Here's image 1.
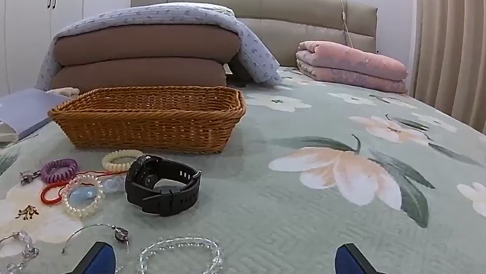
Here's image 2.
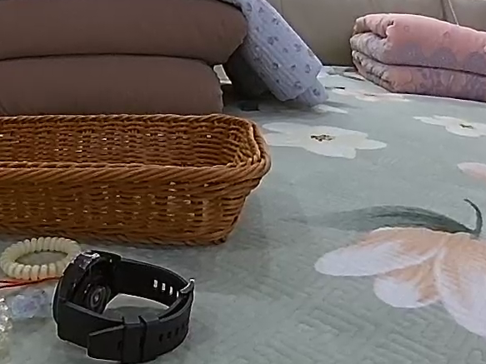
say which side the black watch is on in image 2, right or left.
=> left
